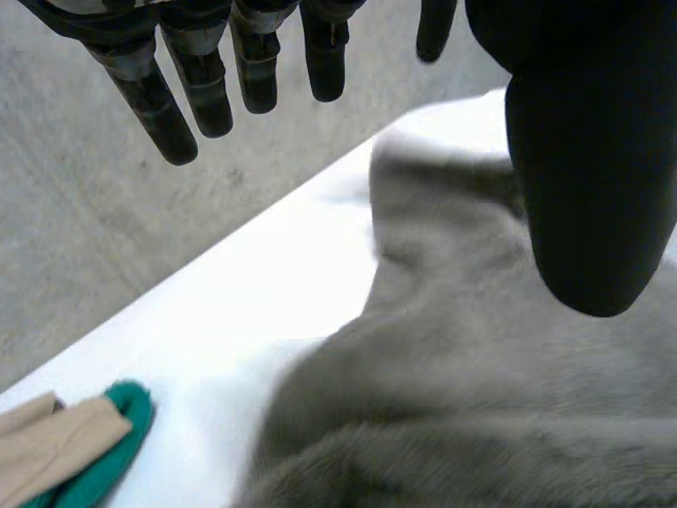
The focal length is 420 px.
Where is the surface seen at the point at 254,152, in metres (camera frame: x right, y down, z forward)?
(-0.138, -0.169, 0.671)

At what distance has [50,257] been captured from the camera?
516 mm

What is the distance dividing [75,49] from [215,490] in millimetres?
528

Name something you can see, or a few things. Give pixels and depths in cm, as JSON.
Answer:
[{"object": "teal cloth", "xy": [126, 453], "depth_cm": 29.0}, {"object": "tan cloth", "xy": [42, 450], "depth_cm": 26.6}]

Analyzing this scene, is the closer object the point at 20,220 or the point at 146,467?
the point at 146,467

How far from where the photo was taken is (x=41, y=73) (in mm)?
484

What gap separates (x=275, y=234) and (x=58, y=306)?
0.293 meters

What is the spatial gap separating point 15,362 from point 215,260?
0.269 metres

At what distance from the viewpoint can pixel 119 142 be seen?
545 millimetres

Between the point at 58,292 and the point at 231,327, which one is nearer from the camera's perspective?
the point at 231,327

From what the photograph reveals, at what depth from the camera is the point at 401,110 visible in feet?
2.872

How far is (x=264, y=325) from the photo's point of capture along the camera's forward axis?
391 millimetres

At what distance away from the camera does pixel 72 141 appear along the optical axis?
0.513 m

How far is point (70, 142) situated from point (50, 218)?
0.098m

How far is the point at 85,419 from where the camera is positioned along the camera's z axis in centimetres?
29.2

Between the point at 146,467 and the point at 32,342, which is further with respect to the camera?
the point at 32,342

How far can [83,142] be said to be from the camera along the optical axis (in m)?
0.520

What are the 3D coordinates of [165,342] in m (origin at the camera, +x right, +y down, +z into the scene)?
(-0.183, 0.090, 0.436)
